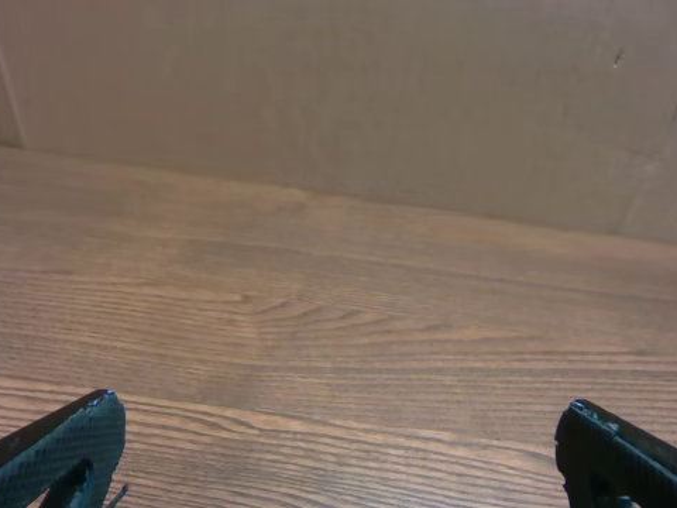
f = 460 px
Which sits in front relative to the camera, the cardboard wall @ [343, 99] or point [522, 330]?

point [522, 330]

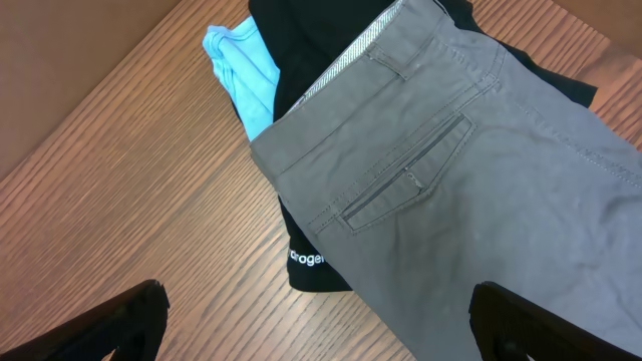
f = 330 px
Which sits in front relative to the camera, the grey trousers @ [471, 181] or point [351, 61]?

the grey trousers @ [471, 181]

